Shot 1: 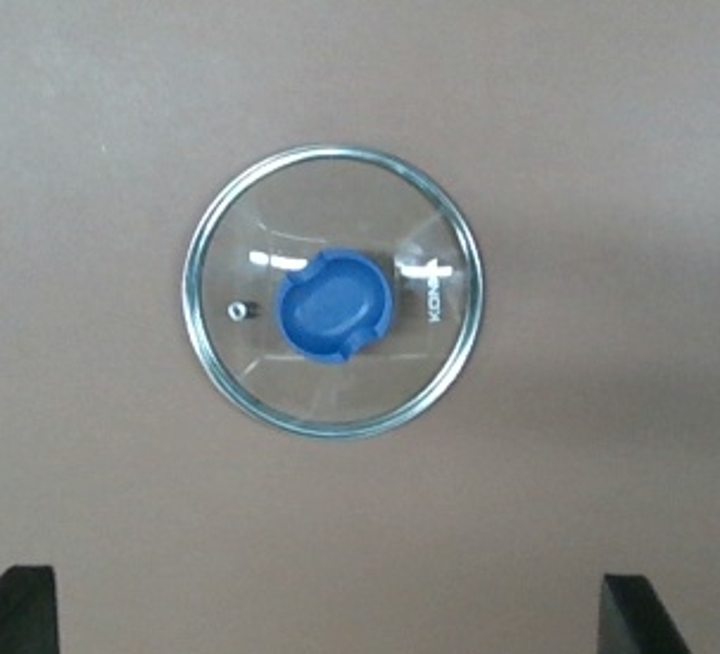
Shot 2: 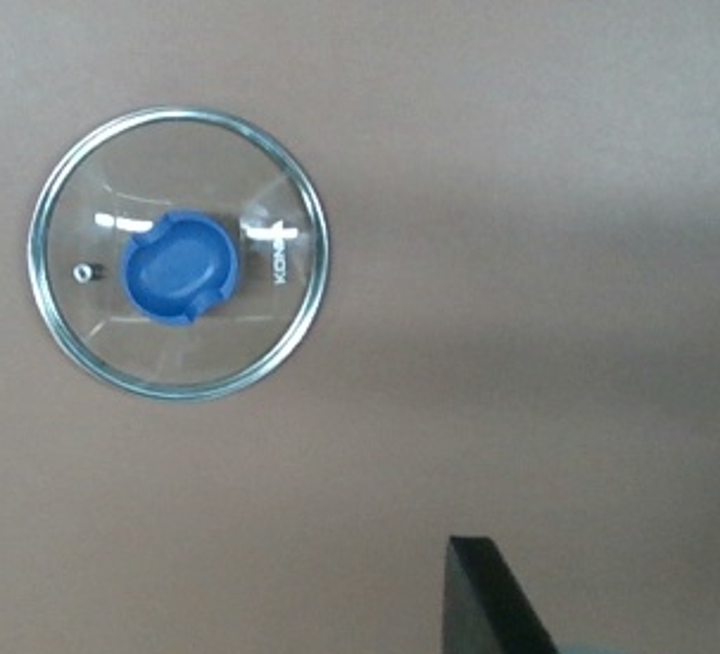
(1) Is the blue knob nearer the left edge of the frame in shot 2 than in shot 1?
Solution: Yes
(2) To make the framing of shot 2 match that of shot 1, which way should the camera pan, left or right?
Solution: Left
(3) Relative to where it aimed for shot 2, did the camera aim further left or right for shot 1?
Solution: Left
